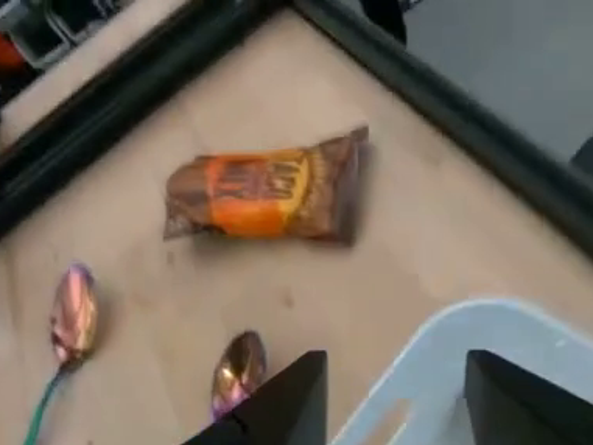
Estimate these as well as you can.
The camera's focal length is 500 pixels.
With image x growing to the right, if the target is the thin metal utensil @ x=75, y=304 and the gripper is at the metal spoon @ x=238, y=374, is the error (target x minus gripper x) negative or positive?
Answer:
negative
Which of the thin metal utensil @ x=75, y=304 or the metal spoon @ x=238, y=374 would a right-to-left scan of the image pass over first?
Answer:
the metal spoon
